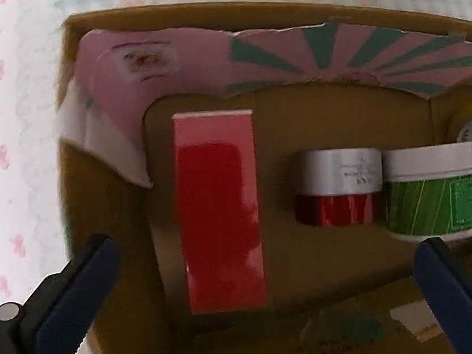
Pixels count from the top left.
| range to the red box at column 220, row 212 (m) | 0.163 |
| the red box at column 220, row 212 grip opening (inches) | 1.6 |
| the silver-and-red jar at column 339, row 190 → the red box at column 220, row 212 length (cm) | 6.1 |
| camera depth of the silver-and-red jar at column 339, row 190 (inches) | 6.9 |
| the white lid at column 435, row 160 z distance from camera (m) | 0.173 |
